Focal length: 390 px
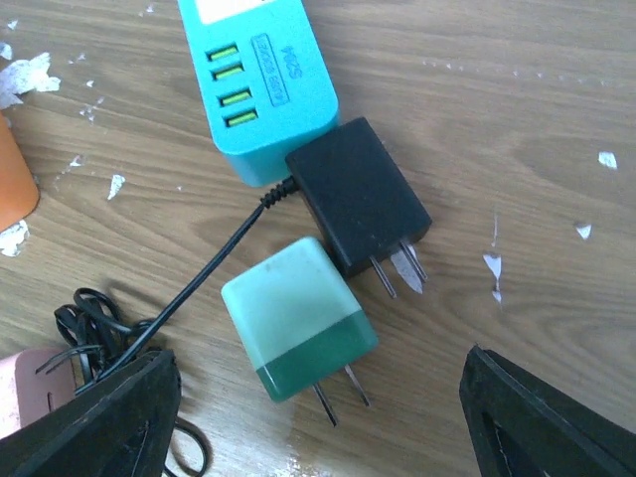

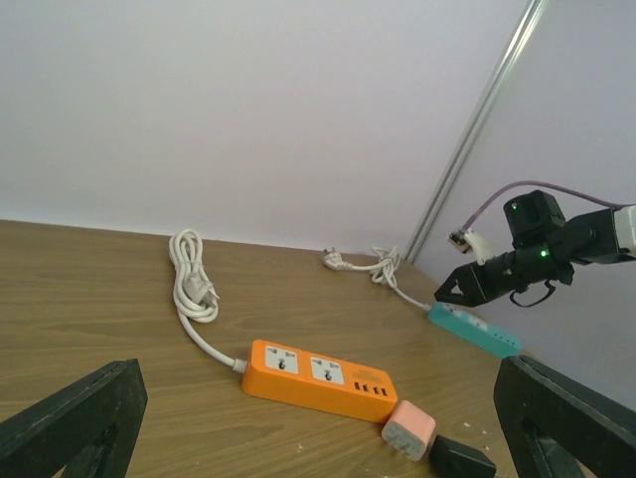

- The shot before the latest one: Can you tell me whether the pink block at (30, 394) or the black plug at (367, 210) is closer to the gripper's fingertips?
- The black plug.
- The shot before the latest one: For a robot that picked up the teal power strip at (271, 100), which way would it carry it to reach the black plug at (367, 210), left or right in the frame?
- Right.
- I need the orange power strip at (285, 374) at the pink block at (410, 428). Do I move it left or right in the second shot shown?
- Right.
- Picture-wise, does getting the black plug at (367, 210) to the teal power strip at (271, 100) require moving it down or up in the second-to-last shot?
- Up.
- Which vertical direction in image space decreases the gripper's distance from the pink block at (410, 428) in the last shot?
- Down.
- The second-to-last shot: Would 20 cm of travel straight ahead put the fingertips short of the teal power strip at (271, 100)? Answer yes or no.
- No.
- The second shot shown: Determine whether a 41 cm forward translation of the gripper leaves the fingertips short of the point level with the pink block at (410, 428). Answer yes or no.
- No.
